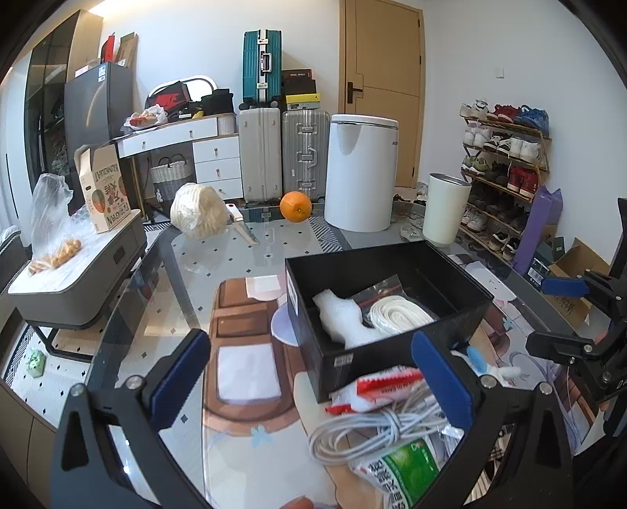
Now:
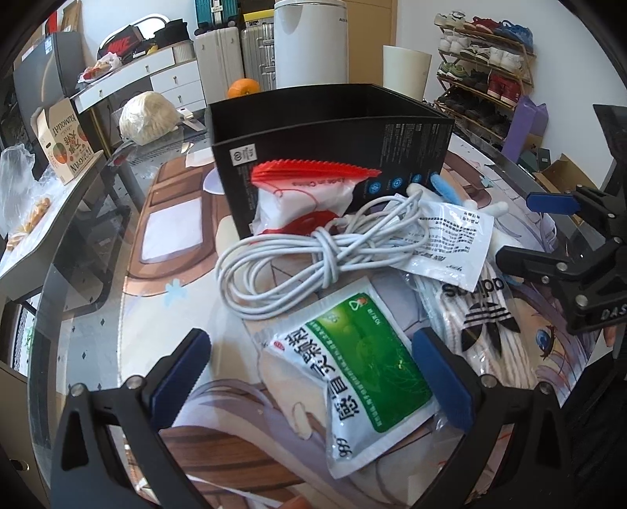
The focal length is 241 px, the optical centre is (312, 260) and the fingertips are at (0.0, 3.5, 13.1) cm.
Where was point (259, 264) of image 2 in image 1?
[343, 432]
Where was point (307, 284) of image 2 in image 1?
[377, 444]
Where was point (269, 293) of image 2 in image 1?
[349, 451]
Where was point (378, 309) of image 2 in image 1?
[428, 449]
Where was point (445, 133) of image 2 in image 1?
[486, 306]
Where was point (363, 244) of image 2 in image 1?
[418, 422]
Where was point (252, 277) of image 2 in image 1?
[337, 441]
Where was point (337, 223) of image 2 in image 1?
[400, 403]
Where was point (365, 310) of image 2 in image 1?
[420, 450]
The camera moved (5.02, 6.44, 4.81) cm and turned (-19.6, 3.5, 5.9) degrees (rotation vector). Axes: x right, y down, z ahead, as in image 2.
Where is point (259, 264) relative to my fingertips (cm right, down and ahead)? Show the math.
In image 1: (343, 432)
Lens distortion: too large to triangulate
Depth by eye: about 12.4 cm
Right of the camera = (x - centre x) * depth / focal length = (259 - 312) * 12.4 / 241 = -2.7 cm
Down from the camera = (y - centre y) * depth / focal length = (264 - 260) * 12.4 / 241 = 0.2 cm
Offset = (right, down, depth) - fingertips = (-2.7, 0.2, 12.4) - (0.0, 3.5, 13.1) = (-2.7, -3.3, -0.7) cm
Between the fingers? no
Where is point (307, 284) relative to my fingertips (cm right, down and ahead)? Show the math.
In image 1: (377, 444)
Lens distortion: too large to triangulate
Depth by eye: about 12.1 cm
Right of the camera = (x - centre x) * depth / focal length = (307 - 312) * 12.1 / 241 = -0.3 cm
Down from the camera = (y - centre y) * depth / focal length = (284 - 260) * 12.1 / 241 = 1.2 cm
Offset = (right, down, depth) - fingertips = (-0.3, 1.2, 12.1) - (0.0, 3.5, 13.1) = (-0.3, -2.3, -1.0) cm
Between the fingers? no
